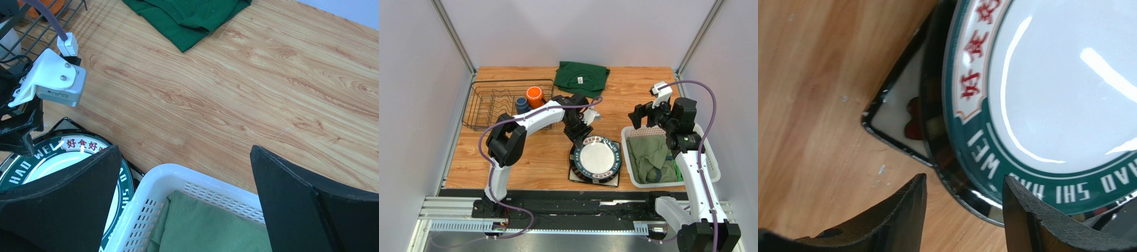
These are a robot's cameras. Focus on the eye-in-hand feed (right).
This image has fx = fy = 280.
1. How far to the left or right of where the gripper is pointing is the square cream plate at [898, 116] in centimetres? Answer in JSON. Count right as positive.
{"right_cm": -3.7}
2. How far ahead of your fingertips is the square cream plate at [898, 116], counting only the way the gripper faces in centimetres? Answer in JSON.
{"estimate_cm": 2.8}
